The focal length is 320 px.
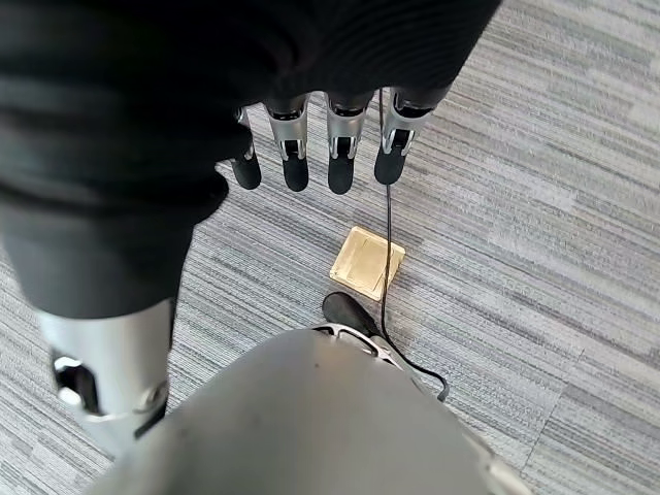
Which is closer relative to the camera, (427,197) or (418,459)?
(418,459)

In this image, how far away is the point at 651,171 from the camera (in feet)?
1.84

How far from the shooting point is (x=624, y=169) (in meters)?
0.57

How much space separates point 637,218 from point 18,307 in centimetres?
120.0

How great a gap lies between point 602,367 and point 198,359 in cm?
70.2

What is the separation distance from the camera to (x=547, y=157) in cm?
58.0

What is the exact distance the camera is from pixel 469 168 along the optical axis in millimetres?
592

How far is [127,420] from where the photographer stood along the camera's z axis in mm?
75

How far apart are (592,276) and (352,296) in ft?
1.35

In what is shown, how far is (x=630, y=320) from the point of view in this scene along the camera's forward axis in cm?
55.0

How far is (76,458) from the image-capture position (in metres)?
0.63

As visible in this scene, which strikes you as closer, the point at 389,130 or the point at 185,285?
the point at 389,130

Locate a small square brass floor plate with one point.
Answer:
(366, 259)

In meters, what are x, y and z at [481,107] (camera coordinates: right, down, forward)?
(0.304, -0.284, 0.597)

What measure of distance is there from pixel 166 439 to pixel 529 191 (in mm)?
670

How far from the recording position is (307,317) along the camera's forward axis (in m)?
0.59

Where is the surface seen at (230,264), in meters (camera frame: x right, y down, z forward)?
(-0.155, 0.002, 0.599)

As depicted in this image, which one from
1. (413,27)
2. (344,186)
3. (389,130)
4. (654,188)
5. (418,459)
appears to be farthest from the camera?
(654,188)
